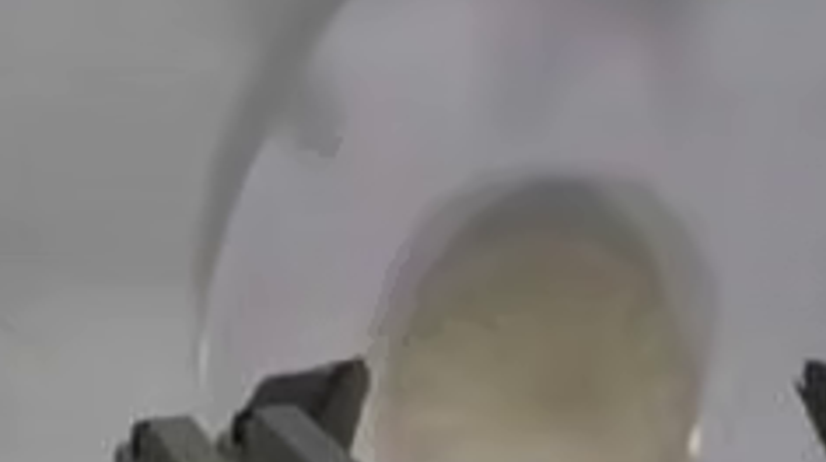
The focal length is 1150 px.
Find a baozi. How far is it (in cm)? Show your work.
Location: (540, 337)
Edges: (393, 341), (701, 341)
Apparent size = 701 - 393 = 308 px
Actual size ~ 7.8 cm
Depth = focal length * actual size / apparent size = 1150 * 7.8 / 308 = 29.1 cm
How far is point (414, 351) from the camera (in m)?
0.286
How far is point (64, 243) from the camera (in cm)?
28.2
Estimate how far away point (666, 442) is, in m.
0.292
